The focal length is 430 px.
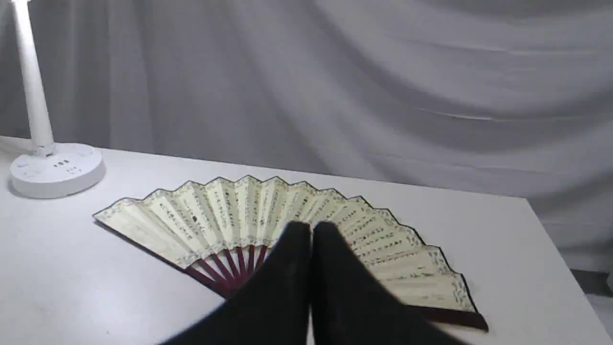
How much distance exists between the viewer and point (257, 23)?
150.5 cm

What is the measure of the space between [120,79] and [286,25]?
0.649m

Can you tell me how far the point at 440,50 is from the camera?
1511 mm

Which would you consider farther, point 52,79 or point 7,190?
point 52,79

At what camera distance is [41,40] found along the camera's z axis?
61.13 inches

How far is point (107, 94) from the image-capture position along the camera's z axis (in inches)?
64.15

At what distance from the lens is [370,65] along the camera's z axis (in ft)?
5.080

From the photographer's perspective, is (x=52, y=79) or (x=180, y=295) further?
(x=52, y=79)

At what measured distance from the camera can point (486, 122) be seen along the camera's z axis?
1.612m

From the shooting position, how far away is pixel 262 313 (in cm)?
6.9

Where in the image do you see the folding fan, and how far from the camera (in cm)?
[229,210], 73.6 cm

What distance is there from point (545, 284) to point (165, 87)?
54.62 inches

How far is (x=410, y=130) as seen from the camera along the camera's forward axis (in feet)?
5.399

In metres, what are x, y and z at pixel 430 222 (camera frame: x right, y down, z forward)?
(0.212, 0.128, 0.754)

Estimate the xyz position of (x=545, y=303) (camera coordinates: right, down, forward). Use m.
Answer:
(0.329, 0.215, 0.605)

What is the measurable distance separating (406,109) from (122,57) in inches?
41.60

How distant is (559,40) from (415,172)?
674 mm

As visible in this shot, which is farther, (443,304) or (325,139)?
(325,139)
